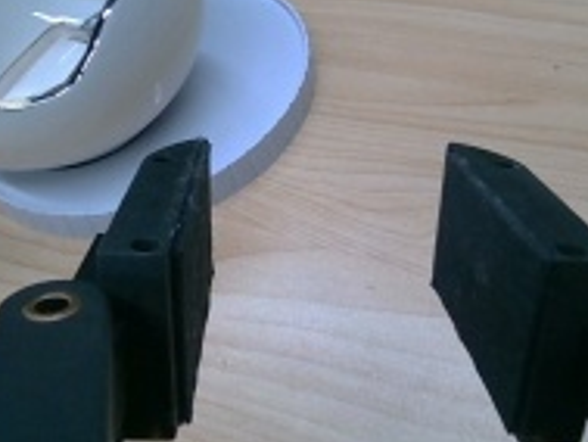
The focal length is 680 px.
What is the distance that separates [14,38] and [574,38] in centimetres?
25.4

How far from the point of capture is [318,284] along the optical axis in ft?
0.80

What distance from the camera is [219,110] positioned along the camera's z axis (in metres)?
0.29

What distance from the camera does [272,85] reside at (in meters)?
0.29

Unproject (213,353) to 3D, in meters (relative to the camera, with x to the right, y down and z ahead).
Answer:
(-0.028, 0.045, 0.234)

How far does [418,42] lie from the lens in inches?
12.45

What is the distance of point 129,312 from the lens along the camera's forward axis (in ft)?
0.25

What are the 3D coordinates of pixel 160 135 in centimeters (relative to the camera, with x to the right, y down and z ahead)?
(-5.7, -3.7, 28.7)

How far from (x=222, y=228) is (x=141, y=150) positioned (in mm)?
51

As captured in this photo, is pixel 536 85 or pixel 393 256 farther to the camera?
pixel 536 85

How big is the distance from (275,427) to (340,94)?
152mm

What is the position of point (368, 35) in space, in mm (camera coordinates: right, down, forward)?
(36, -90, 326)

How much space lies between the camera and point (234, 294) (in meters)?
0.25

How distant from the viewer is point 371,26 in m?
0.33

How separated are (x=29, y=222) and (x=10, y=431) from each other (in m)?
0.24

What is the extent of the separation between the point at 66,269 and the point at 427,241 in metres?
0.14

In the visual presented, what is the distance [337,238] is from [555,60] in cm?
12.9

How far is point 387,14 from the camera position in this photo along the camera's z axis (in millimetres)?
334

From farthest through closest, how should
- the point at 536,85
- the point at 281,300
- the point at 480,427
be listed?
1. the point at 536,85
2. the point at 281,300
3. the point at 480,427

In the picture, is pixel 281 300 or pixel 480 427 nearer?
pixel 480 427

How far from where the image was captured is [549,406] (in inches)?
3.19

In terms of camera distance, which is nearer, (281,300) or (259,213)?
(281,300)

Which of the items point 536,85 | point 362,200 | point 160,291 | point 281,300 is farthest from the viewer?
point 536,85
